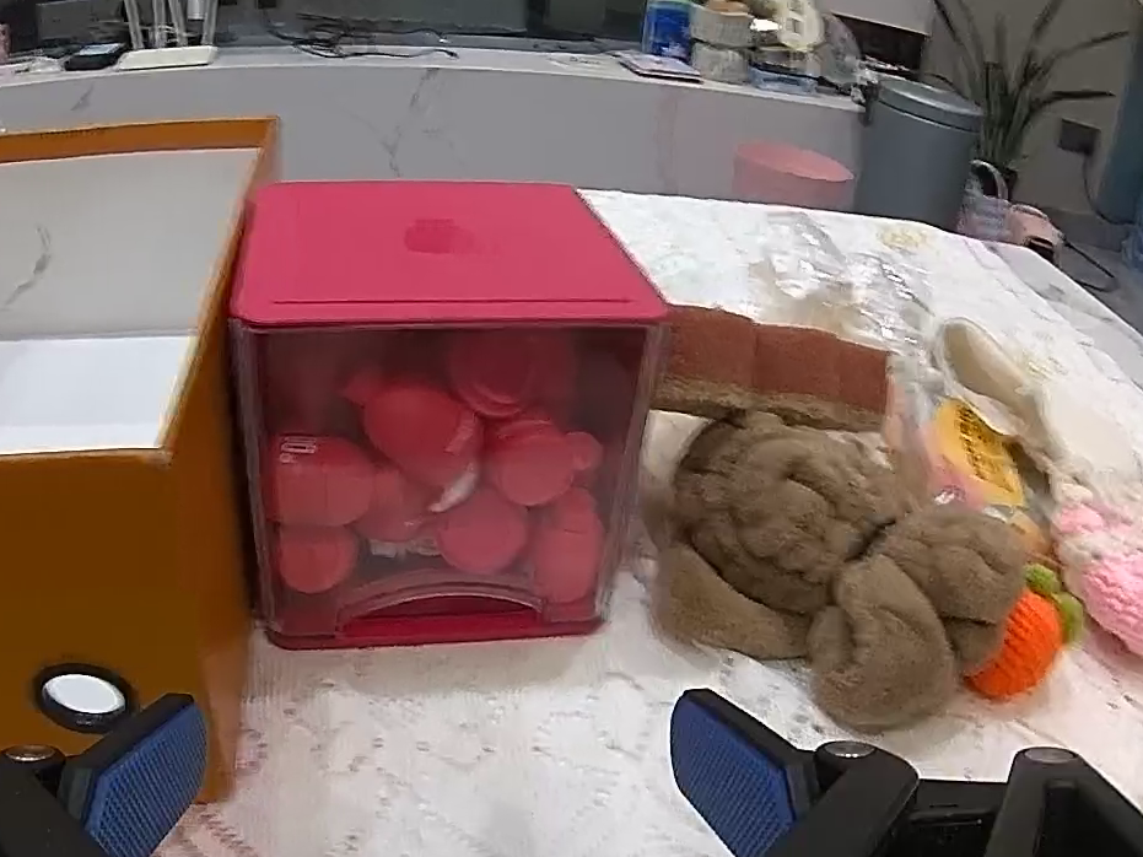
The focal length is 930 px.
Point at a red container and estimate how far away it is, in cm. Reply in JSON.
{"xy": [443, 352], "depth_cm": 24.9}
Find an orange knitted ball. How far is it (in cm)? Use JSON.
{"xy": [1036, 635], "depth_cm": 27.4}
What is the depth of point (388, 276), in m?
0.251
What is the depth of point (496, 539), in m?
0.286
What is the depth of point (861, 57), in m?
1.884
